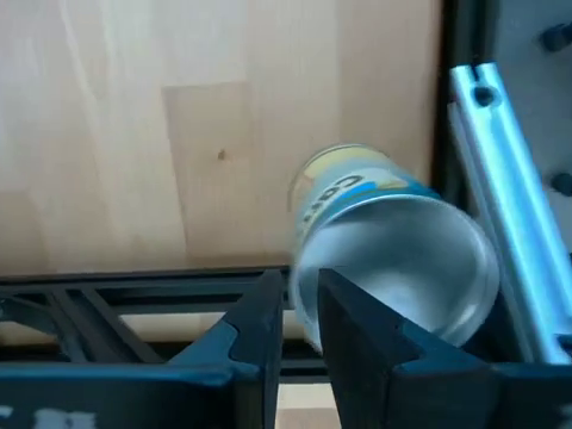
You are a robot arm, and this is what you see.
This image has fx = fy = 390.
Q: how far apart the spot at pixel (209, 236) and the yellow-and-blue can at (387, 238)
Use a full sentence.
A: The spot at pixel (209, 236) and the yellow-and-blue can at (387, 238) are 13.3 centimetres apart.
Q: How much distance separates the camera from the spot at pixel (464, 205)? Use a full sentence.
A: From the lens, the spot at pixel (464, 205) is about 20.6 centimetres away.
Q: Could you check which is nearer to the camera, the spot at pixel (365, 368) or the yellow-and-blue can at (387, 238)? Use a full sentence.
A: Comparing the spot at pixel (365, 368) with the yellow-and-blue can at (387, 238), the nearer to the camera is the spot at pixel (365, 368).
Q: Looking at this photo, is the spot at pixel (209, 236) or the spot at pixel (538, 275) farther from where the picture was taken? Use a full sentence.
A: Of the pair the spot at pixel (209, 236) and the spot at pixel (538, 275), the one farther out is the spot at pixel (209, 236).
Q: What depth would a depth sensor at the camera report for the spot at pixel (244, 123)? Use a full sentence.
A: From where the picture was taken, the spot at pixel (244, 123) is about 21.0 centimetres away.
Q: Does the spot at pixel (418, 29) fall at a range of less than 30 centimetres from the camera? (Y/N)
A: Y
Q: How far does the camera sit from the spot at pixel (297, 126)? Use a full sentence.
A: The camera depth at the spot at pixel (297, 126) is 21.1 centimetres.
